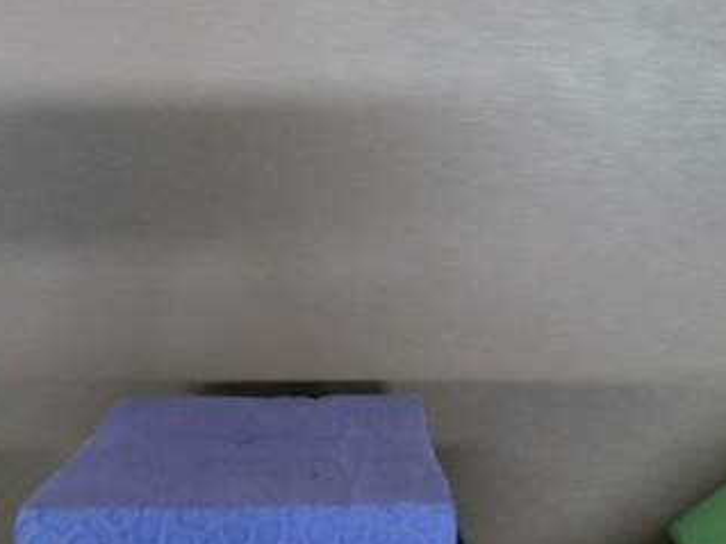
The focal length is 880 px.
The scene depth at the point at (33, 7) is 17 cm.
The depth of the point at (383, 333) is 18 cm.
The estimated depth of the point at (269, 470) from the camera is 13 cm.
The point at (33, 7) and the point at (638, 3) are 12 cm apart.
The distance from the camera to the point at (638, 3) is 17 cm.
The point at (415, 351) has a depth from the camera of 18 cm.
